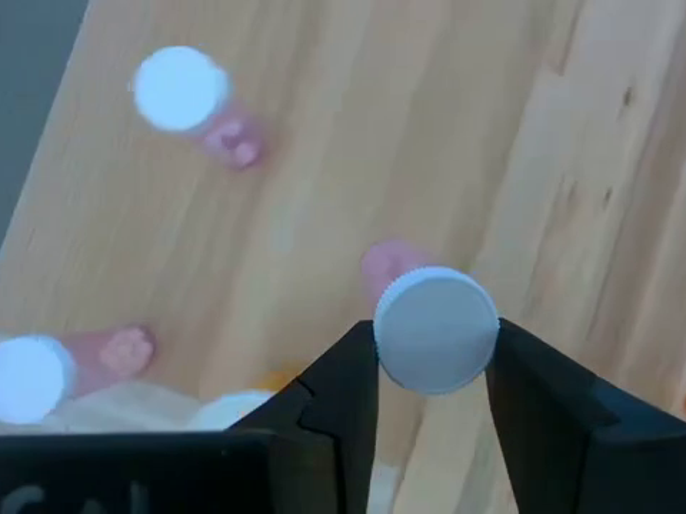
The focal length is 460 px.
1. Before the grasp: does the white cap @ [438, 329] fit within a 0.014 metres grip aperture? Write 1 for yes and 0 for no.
0
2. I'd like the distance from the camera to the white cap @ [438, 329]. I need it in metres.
0.095 metres
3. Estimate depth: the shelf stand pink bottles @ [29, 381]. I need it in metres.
0.139 metres
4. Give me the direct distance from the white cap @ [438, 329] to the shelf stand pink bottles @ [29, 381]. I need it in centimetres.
12.9 centimetres
